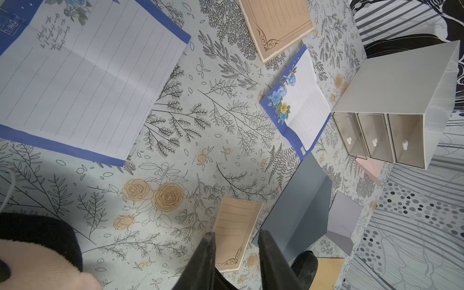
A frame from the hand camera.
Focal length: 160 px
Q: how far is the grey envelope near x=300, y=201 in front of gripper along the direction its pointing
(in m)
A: 0.219m.
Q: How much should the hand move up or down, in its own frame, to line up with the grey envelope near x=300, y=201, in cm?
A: 18.9cm down.
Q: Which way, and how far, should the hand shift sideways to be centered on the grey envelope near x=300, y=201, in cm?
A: 15.2cm to the right.
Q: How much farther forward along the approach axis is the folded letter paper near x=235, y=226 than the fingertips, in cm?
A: 13.7cm.
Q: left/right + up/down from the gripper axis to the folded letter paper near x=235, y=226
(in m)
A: 0.001m to the right, 0.163m down.
